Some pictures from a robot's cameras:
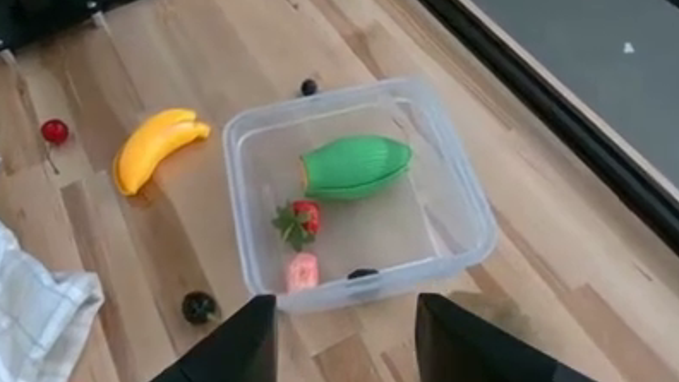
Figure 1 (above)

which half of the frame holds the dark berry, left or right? Left.
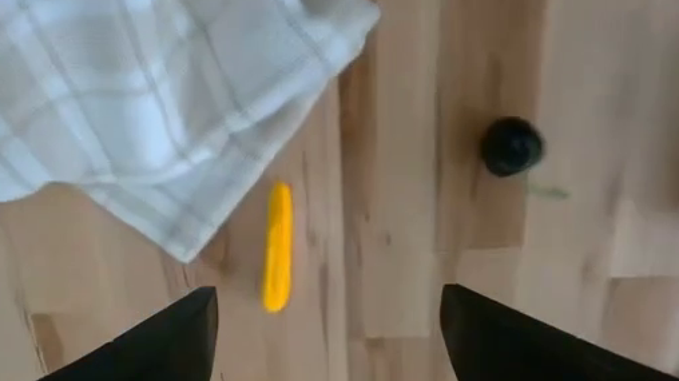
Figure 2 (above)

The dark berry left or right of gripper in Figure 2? Right.
